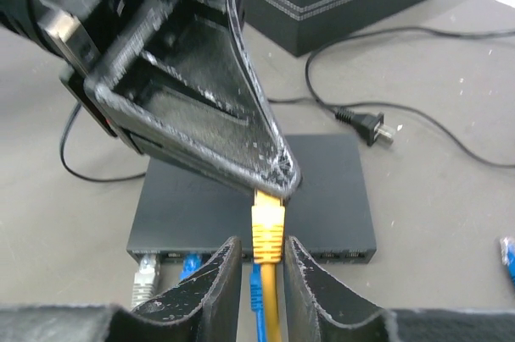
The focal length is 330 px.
**Question:** For alignment with the plug @ <368, 124>, would you move the gripper left or right?
**Answer:** right

**Question:** How far forward until the jaws are level with the plug @ <368, 124>? Report lengths in cm. No need to be exact.
**Answer:** 14 cm

**Question:** Relative to where the hand is now, is the dark grey box @ <300, 22> left or right?
**Answer:** right

**Question:** Estimate how much forward motion is left before the fingertips come level with the dark grey box @ <300, 22>. Report lengths in cm. No need to be exact.
**Answer:** 28 cm

